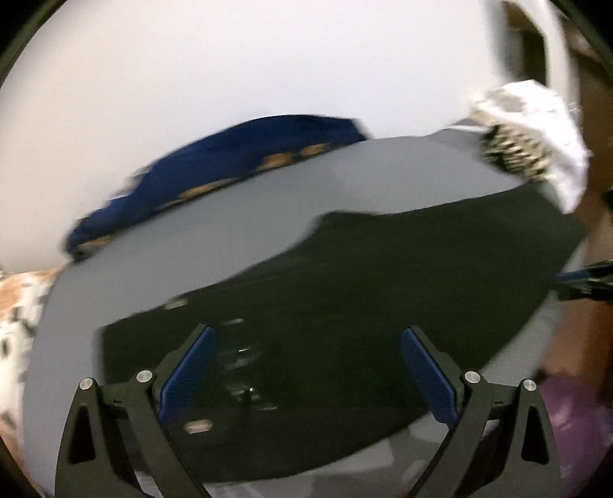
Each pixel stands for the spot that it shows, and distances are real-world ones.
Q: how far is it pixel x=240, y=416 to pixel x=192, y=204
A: 42.6 cm.
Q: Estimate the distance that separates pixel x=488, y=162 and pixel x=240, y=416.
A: 88.2 cm.
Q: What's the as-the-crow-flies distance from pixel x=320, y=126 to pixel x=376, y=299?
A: 46.0 cm.
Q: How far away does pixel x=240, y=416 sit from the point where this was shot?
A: 14.2 cm.
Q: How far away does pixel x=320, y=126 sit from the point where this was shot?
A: 50.1 cm.
